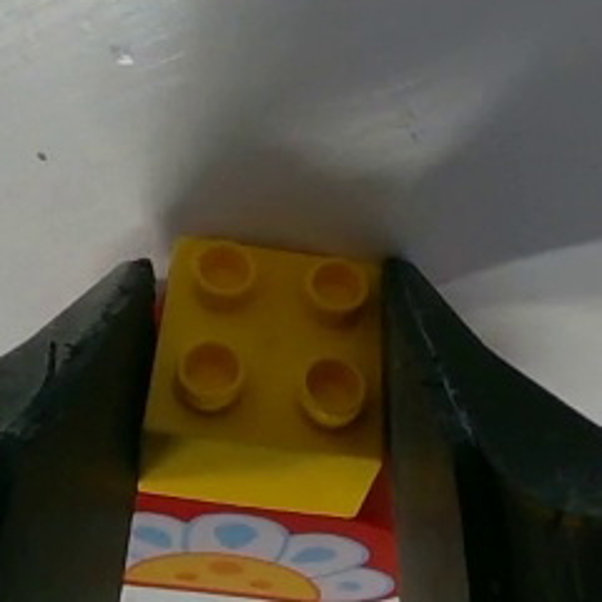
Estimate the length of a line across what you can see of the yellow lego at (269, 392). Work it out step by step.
Actual size ≈ 3.6 cm
Edge pixels: (254, 505), (288, 251)
Size in pixels = √((288 − 254)² + (505 − 251)²) = 256 px
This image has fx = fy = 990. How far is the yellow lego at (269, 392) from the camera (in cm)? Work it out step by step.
Depth = focal length × actual size ÷ size in pixels = 990 × 3.6 ÷ 256 = 13.9 cm
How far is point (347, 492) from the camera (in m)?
0.134
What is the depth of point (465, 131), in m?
0.122
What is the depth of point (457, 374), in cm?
9.7
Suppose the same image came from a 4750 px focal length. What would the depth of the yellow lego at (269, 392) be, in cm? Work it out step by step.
Depth = focal length × actual size ÷ size in pixels = 4750 × 3.6 ÷ 256 = 66.8 cm
